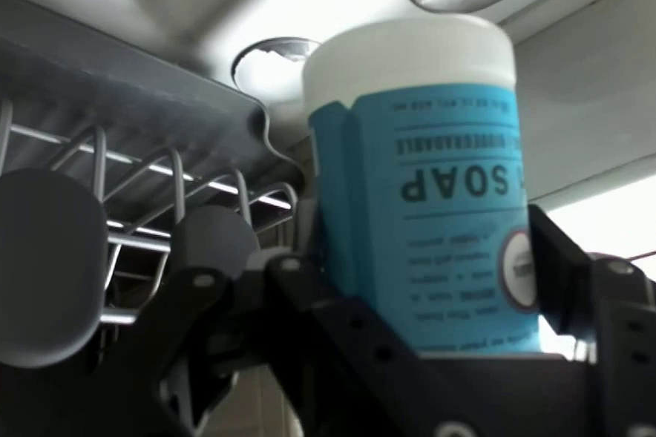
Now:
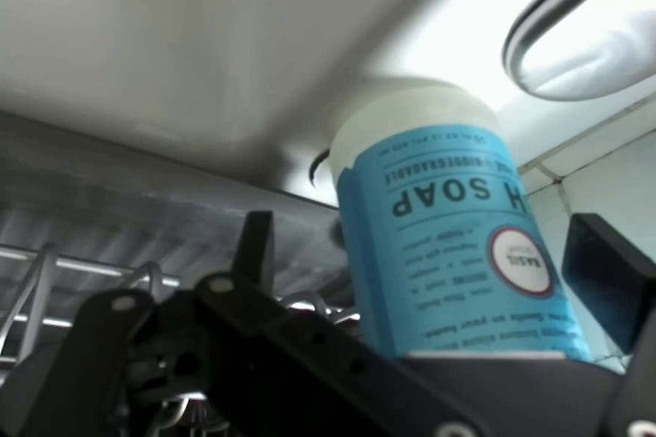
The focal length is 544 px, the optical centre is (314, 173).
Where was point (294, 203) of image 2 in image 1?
[217, 90]
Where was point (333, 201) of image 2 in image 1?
[254, 92]
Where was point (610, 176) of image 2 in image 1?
hidden
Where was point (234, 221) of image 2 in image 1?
[163, 105]
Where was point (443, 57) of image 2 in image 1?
out of view
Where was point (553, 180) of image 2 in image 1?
hidden
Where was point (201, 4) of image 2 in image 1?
out of view
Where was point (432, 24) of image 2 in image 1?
out of view
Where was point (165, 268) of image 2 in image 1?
[94, 151]
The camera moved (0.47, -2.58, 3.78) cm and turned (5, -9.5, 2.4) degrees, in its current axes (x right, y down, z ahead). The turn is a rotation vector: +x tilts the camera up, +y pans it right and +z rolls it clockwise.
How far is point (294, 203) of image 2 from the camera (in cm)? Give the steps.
In image 1: (217, 90)
Lens distortion: small
Without the rotation = (217, 90) rotated by (-5, 9.5, -2.4) degrees = (306, 141)
Disparity in y = 141 - 203 = -62 px
Pixels from centre = 141 - 173 = -32 px
Depth = (focal length * move down - pixels from centre * move ahead) / disparity = (544 * (-2.58) - (-32) * 3.78) / (-62) = (-1403.52 - (-120.96)) / (-62) = -1282.56 / (-62) = 20.7 cm
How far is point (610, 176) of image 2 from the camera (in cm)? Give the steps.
In image 1: hidden, so can't triangulate
Depth ~ 21.3 cm
